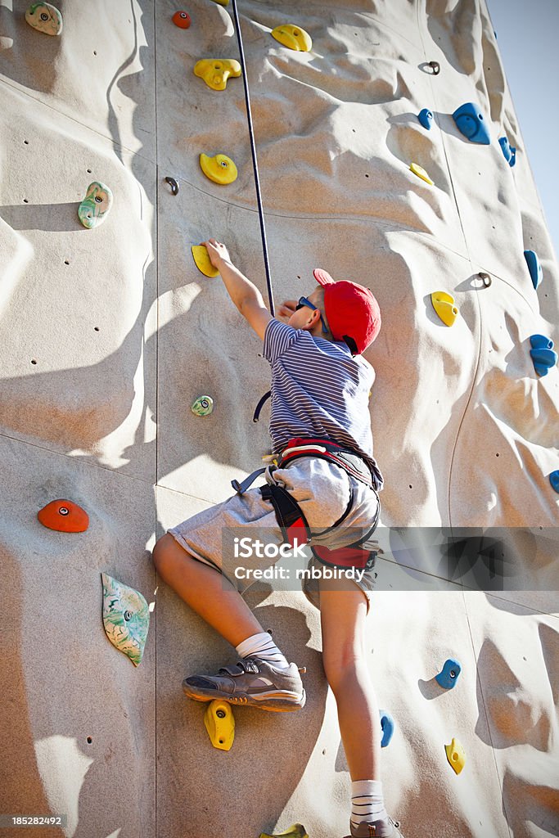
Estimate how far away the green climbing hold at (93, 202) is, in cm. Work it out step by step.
Edges: (105, 185), (84, 227)
Actual size ≈ 13.9 cm
Size in pixels = √((105 - 84)² + (227 - 185)²) = 47 px
Focal length ≈ 900 px
Depth = focal length · actual size / size in pixels = 900 · 13.9 / 47 = 266.2 cm
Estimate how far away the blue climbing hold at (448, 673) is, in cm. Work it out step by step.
Edges: (457, 661), (439, 687)
Actual size ≈ 9.6 cm
Size in pixels = √((457 - 439)² + (687 - 661)²) = 32 px
Depth = focal length · actual size / size in pixels = 900 · 9.6 / 32 = 270.0 cm
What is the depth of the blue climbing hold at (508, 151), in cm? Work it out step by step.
Edges: (502, 136), (514, 165)
Actual size ≈ 15.2 cm
Size in pixels = √((514 - 502)² + (165 - 136)²) = 31 px
Depth = focal length · actual size / size in pixels = 900 · 15.2 / 31 = 441.3 cm
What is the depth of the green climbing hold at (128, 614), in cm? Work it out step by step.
Edges: (102, 573), (136, 666)
Actual size ≈ 22.9 cm
Size in pixels = √((136 - 102)² + (666 - 573)²) = 99 px
Depth = focal length · actual size / size in pixels = 900 · 22.9 / 99 = 208.2 cm
